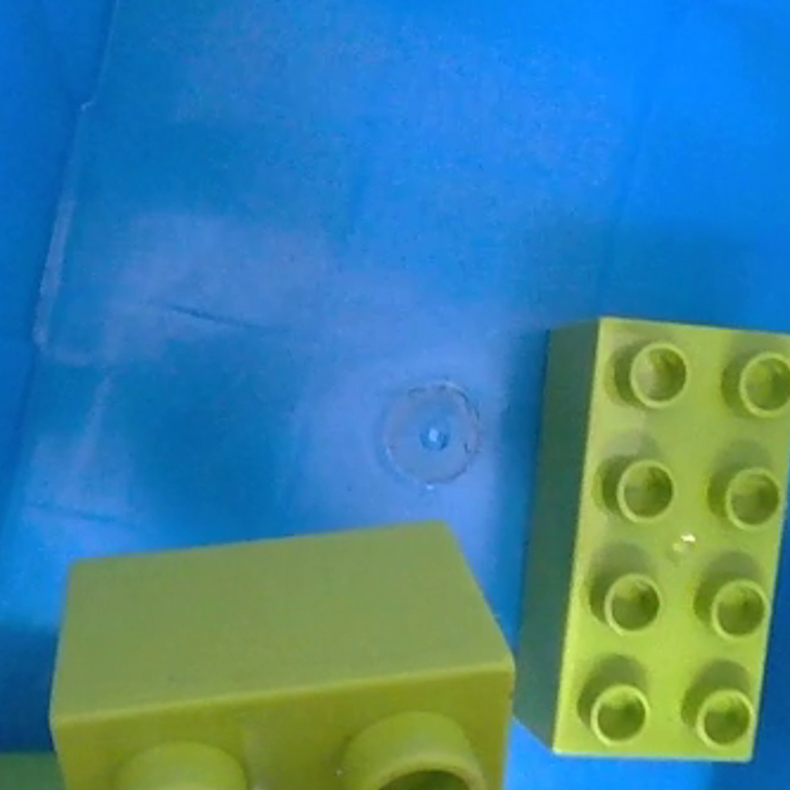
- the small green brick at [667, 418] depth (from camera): 13 centimetres
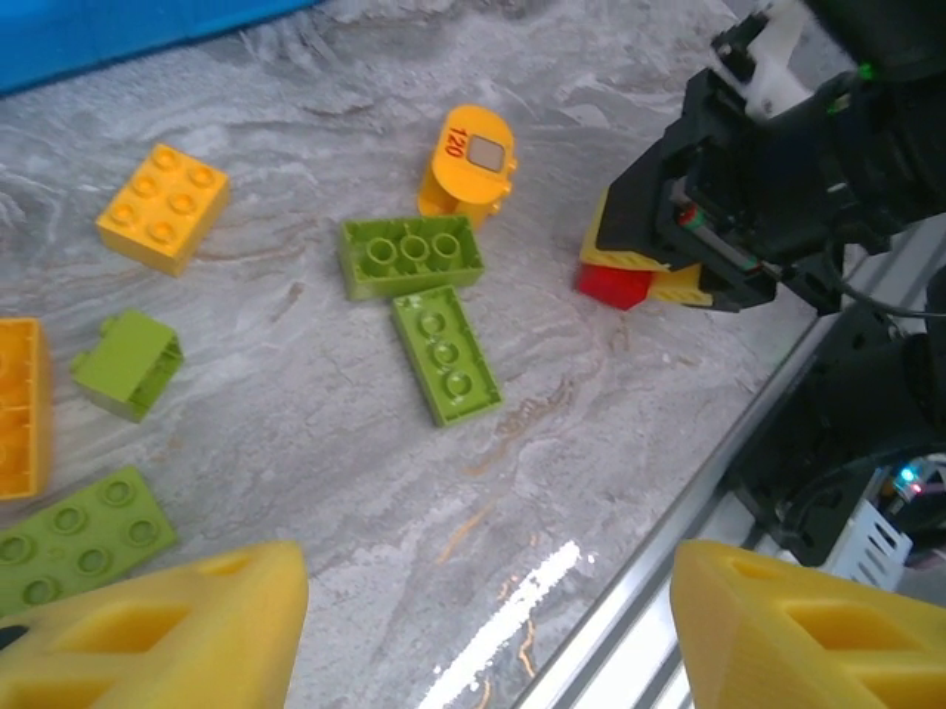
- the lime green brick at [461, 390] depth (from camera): 27 centimetres
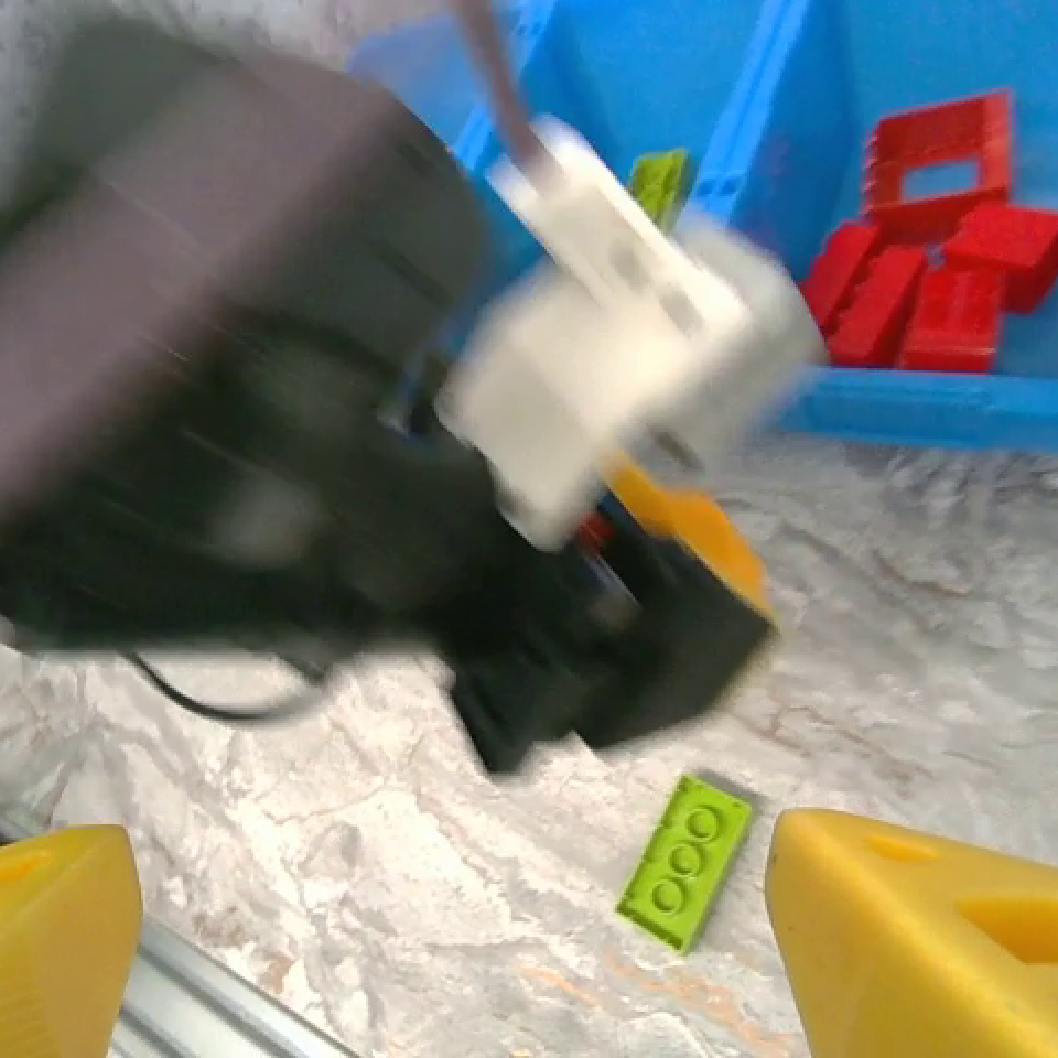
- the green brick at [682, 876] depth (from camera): 34 centimetres
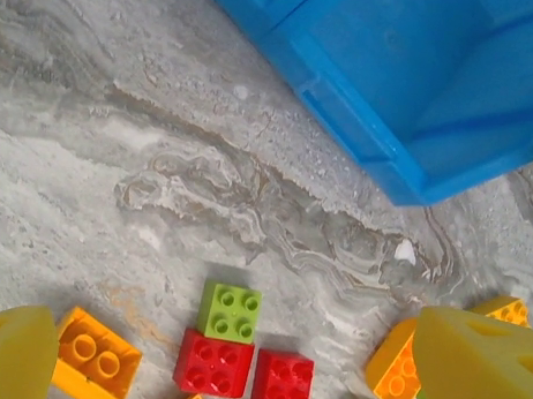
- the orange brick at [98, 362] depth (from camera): 23 centimetres
